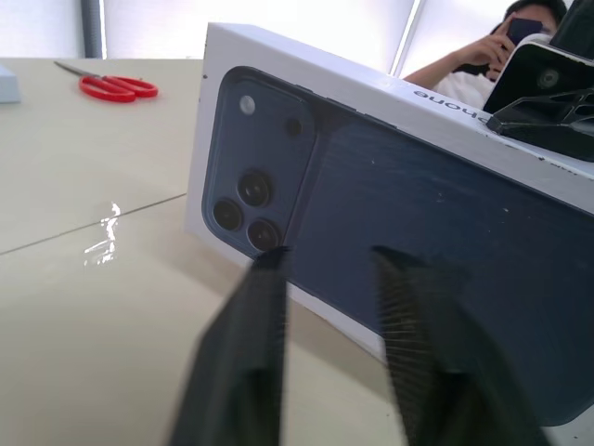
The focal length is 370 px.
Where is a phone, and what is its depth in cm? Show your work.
Location: (522, 28)
Edges: (508, 36), (535, 20)
Span in pixels = √((535 − 508)² + (36 − 20)²) = 31 px
Actual span ≈ 7.4 cm
Depth = focal length × actual span ÷ span in pixels = 370 × 7.4 ÷ 31 = 88.3 cm
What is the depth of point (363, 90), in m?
0.147
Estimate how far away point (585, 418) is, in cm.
14.4
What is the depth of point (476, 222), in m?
0.144
